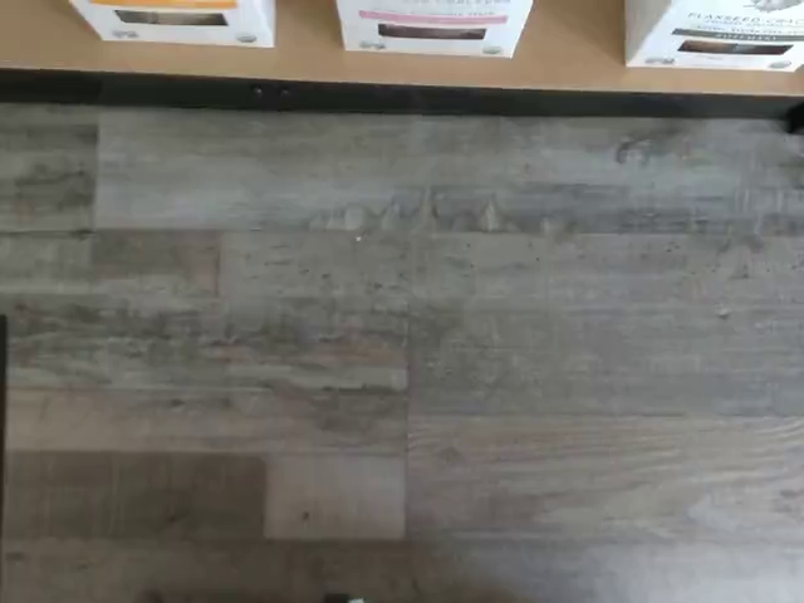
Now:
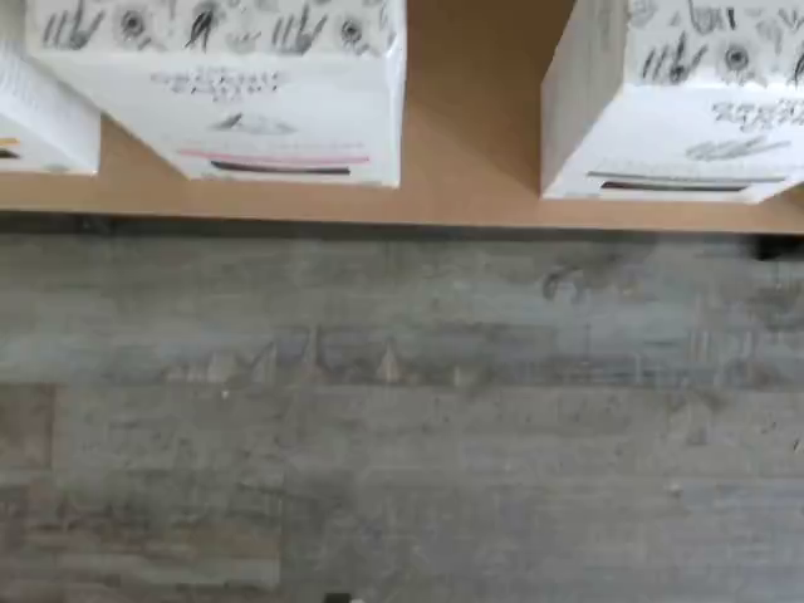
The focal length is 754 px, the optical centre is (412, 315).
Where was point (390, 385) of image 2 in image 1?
[491, 231]
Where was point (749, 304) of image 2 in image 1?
[781, 167]
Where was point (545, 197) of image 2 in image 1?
[629, 66]
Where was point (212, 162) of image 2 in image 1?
[380, 26]
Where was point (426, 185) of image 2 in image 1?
[534, 55]
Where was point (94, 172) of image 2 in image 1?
[272, 46]
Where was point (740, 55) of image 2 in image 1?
out of view
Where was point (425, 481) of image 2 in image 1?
[521, 308]
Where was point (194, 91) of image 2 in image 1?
out of view
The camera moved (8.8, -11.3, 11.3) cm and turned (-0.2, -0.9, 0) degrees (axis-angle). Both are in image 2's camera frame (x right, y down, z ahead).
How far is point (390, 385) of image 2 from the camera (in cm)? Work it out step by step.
In image 1: (491, 231)
Lens distortion: small
Corrected for the turn = (491, 231) rotated by (0.2, 0.9, 0) degrees = (503, 228)
Shift in y = 228 − 385 = -157 px
Pixels from centre = 228 − 315 = -87 px
Depth = (focal length × move down − pixels from centre × move ahead) / shift = (754 × (-11.3) − (-87) × 11.3) / (-157) = (-8520.2 − (-983.1)) / (-157) = -7537.1 / (-157) = 48.0 cm
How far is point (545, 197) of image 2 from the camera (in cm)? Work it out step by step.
In image 1: (629, 66)
Lens distortion: small
Corrected for the turn = (629, 66) rotated by (0.2, 0.9, 0) degrees = (642, 62)
Shift in y = 62 − 197 = -135 px
Pixels from centre = 62 − 315 = -253 px
Depth = (focal length × move down − pixels from centre × move ahead) / shift = (754 × (-11.3) − (-253) × 11.3) / (-135) = (-8520.2 − (-2858.9)) / (-135) = -5661.3 / (-135) = 41.9 cm
